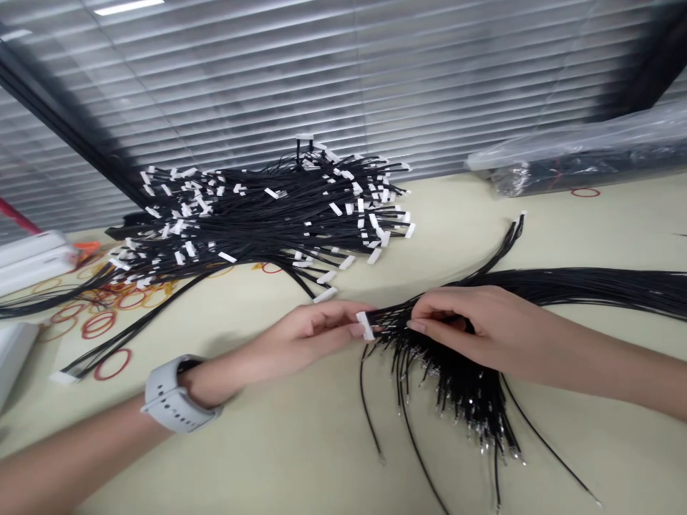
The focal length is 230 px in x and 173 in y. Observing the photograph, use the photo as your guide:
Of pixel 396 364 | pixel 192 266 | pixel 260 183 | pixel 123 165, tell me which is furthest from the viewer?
pixel 123 165

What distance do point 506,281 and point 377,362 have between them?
6.52 inches

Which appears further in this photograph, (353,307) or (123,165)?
(123,165)

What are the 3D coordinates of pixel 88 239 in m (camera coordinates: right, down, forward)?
(-0.603, -0.057, 0.509)

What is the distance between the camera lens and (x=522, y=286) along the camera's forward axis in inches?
9.04

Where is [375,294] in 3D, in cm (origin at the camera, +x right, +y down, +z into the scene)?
(3.6, 5.6, 26.0)

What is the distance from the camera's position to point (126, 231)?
462mm

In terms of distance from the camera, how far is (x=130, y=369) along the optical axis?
224mm

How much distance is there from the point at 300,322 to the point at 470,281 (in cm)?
18.1

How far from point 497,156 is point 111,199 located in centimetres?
86.8

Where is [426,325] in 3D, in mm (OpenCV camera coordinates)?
(64, 71, 178)

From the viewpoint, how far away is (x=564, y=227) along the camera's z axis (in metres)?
0.336

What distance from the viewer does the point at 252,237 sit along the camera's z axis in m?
0.360

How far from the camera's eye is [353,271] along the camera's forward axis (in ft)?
0.980

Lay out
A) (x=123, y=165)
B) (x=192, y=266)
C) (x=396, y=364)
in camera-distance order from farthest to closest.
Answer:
(x=123, y=165) > (x=192, y=266) > (x=396, y=364)

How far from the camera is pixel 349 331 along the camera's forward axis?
0.187 m

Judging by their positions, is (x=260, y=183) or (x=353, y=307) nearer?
(x=353, y=307)

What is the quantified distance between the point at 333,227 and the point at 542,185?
1.150 feet

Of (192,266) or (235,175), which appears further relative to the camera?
(235,175)

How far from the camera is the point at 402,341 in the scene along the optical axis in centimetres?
20.9

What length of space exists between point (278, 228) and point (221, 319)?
19.3 cm

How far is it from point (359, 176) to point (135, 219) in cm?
52.6

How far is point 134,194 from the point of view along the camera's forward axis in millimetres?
492
